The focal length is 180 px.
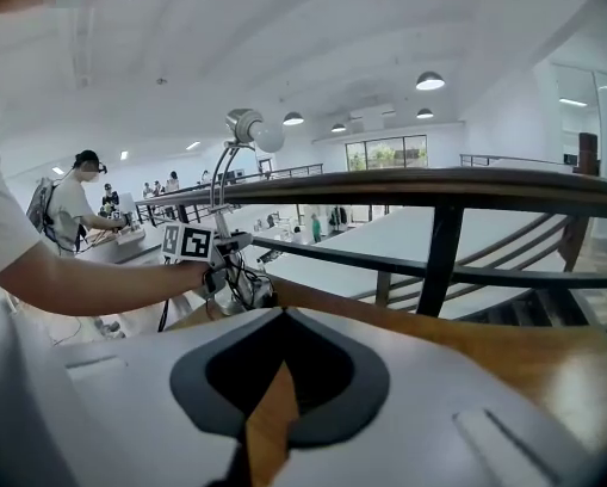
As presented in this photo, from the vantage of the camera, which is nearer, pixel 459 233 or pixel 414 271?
pixel 459 233

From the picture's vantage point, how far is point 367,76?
338.9cm

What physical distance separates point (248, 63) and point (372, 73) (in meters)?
3.055

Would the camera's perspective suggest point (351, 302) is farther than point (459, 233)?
Yes

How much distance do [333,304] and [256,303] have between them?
0.612ft

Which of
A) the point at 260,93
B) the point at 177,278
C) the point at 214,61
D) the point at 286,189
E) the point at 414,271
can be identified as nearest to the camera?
the point at 177,278

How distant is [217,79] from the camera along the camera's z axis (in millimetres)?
2821

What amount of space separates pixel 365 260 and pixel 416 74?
5.778 m

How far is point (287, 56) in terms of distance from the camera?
2.534 m

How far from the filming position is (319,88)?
396.2 cm

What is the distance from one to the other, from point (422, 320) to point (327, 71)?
510.2 cm

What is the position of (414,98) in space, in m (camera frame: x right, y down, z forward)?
(3.730, -4.568, 4.258)

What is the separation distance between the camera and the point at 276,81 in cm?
339.6

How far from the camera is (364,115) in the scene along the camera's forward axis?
4910 millimetres

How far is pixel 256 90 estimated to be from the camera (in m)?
3.619

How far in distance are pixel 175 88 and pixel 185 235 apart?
4.575m

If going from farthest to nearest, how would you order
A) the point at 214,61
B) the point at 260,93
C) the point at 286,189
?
the point at 260,93 → the point at 214,61 → the point at 286,189

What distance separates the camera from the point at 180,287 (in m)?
0.330

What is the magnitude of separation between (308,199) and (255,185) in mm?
200

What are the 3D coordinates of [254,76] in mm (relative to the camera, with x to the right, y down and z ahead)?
(-1108, -3861, 3064)

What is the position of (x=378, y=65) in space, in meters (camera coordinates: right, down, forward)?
(1.866, -4.096, 2.874)

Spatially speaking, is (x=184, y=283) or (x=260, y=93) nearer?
(x=184, y=283)

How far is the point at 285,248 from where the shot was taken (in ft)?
2.045
